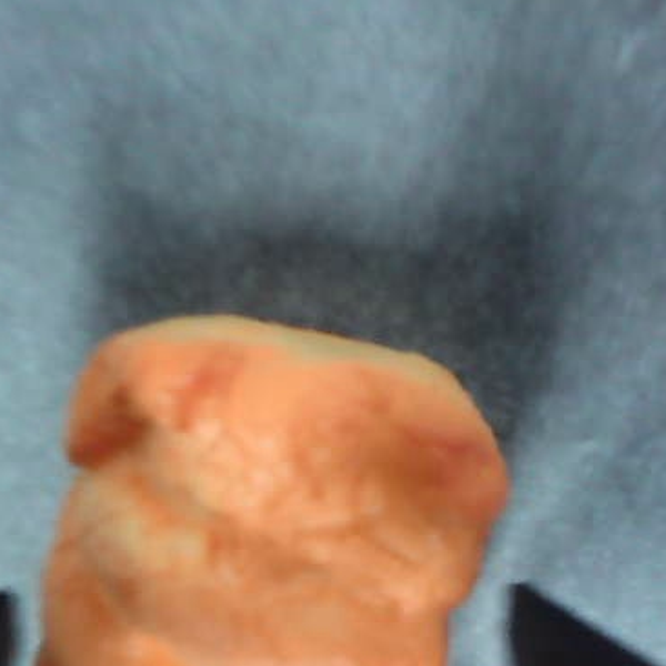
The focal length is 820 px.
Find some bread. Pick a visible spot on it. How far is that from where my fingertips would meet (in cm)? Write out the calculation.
Where the fingertips would meet: pixel (265, 612), depth: about 12.3 cm
Bread: pixel (262, 603), depth: about 8.5 cm
Ahead = object depth - fingertip depth = 8.5 - 12.3 = -3.8 cm
Right of the fingertips: about -0.1 cm
Down from the fingertips: about -1.0 cm
Distance = sqrt(ahead^2 + right^2 + down^2) = sqrt((-3.8)^2 + (-0.1)^2 + (-1.0)^2) = 3.9 cm
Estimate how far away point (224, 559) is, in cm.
8.7
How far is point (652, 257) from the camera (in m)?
0.118
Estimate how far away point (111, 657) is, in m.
0.091
